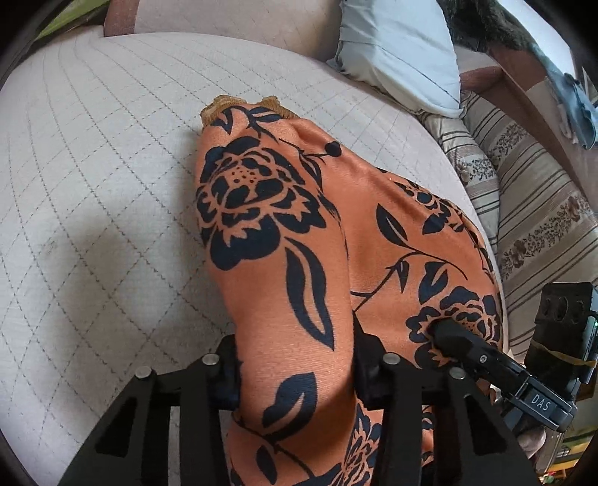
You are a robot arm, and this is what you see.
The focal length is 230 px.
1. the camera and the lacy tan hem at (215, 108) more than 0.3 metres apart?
no
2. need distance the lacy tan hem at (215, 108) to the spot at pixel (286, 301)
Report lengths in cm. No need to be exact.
Around 14 centimetres.
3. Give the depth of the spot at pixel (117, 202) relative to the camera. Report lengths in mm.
The depth is 122 millimetres.
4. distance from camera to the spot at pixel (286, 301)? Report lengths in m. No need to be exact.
Its depth is about 0.08 metres.
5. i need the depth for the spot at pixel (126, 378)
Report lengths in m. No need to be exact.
The depth is 0.09 metres.
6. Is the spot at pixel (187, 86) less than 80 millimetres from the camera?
no
